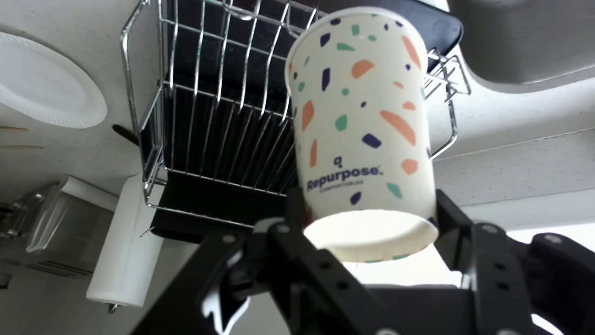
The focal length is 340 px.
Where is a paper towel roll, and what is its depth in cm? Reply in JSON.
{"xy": [128, 247], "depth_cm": 77.1}
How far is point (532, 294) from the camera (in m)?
0.116
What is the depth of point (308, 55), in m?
0.173
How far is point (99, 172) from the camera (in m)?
0.871
